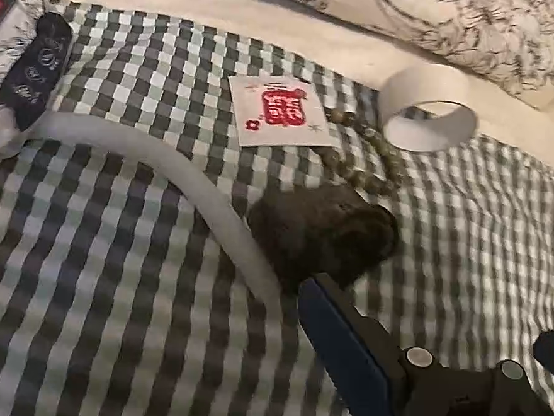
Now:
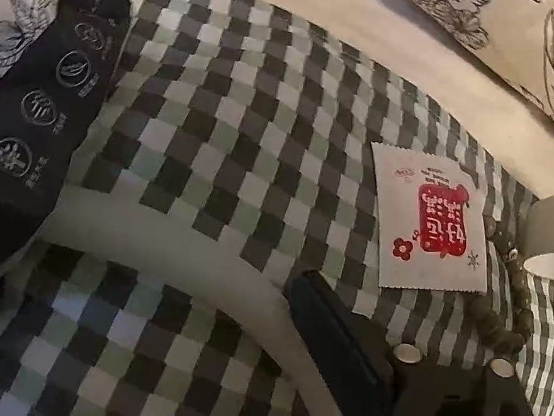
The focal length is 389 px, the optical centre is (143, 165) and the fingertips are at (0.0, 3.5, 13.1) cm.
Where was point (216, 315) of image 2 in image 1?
[137, 165]
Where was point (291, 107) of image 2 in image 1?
[167, 63]
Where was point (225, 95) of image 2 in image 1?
[128, 61]
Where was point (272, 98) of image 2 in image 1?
[155, 59]
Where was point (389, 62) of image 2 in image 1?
[240, 30]
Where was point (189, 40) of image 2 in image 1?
[108, 41]
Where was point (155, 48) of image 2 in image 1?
[89, 48]
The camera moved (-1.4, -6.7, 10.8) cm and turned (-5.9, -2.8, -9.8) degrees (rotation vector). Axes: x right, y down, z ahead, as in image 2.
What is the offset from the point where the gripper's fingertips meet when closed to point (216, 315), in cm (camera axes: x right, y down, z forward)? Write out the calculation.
Same point in image 1: (137, 165)
Lens distortion: small
Without the rotation = (137, 165) rotated by (5.9, 2.8, 9.8) degrees = (159, 126)
Shift in y = 126 − 315 = -189 px
Pixels from centre = 126 − 165 = -39 px
Depth = (focal length × move down − pixels from centre × move ahead) ÷ shift = (389 × (-6.7) − (-39) × 10.8) ÷ (-189) = (-2606.3 − (-421.2)) ÷ (-189) = -2185.1 ÷ (-189) = 11.6 cm
Right of the camera ≈ 2.3 cm
Down from the camera ≈ 4.8 cm
Offset = (right, down, depth) − fingertips = (2.3, 4.8, 11.6) − (0.0, 3.5, 13.1) = (2.3, 1.3, -1.5) cm
Between the fingers? maybe
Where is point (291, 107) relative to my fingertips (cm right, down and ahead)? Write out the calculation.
Same point in image 1: (167, 63)
Lens distortion: too large to triangulate
Depth ≈ 14.0 cm
Right of the camera ≈ 5.7 cm
Down from the camera ≈ -2.2 cm
Offset = (right, down, depth) − fingertips = (5.7, -2.2, 14.0) − (0.0, 3.5, 13.1) = (5.7, -5.7, 0.9) cm
Between the fingers? no
